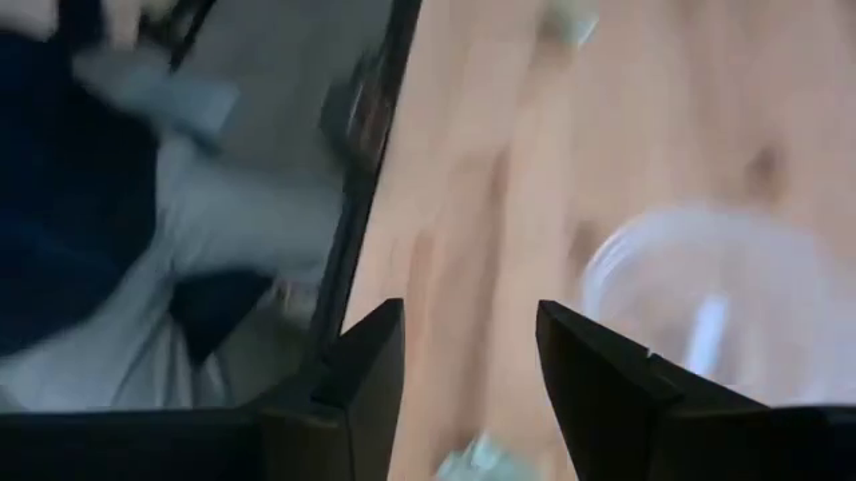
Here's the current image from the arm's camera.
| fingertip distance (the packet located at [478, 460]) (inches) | 6.0 |
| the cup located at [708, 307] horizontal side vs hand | right |
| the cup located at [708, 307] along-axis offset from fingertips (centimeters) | 11.0 |
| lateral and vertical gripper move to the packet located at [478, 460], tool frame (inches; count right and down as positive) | [0.5, 5.2] |
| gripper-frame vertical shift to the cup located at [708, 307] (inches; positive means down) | 2.3 |
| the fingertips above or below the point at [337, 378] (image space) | above |
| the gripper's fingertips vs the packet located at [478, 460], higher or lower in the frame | higher |
